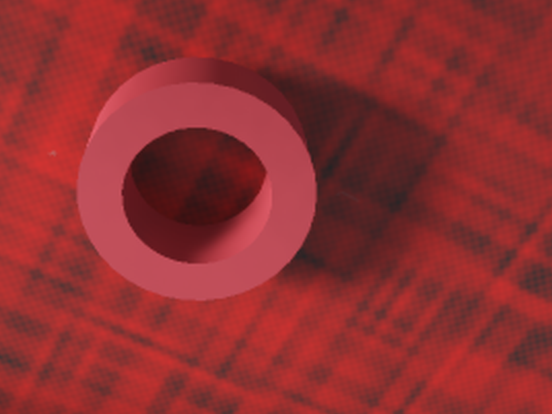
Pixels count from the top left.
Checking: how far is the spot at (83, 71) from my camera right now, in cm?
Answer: That's 18.6cm.
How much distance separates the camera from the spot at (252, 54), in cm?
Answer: Estimated at 18.7cm.
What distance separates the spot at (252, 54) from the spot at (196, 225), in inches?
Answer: About 1.7in apart.
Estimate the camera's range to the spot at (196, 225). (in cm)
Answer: 20.4cm, roughly.
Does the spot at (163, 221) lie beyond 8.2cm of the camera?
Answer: Yes
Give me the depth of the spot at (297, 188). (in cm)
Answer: The spot at (297, 188) sits about 18.0cm away.
